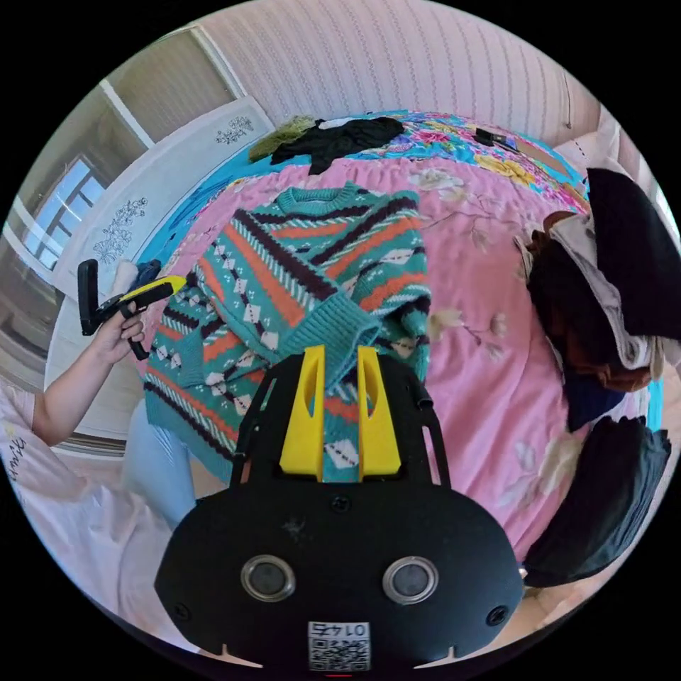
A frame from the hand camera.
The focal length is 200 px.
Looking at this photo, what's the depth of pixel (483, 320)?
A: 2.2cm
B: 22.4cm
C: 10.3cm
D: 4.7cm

B

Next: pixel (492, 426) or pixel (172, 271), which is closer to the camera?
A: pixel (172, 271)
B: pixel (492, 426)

B

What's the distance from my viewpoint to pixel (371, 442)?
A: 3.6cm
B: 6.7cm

B

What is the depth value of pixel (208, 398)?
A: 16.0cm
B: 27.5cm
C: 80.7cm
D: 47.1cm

B

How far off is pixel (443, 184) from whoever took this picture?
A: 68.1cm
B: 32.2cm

B

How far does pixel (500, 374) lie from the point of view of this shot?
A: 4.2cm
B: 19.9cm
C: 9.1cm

B

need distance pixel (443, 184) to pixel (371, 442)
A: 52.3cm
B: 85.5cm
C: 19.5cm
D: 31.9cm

A

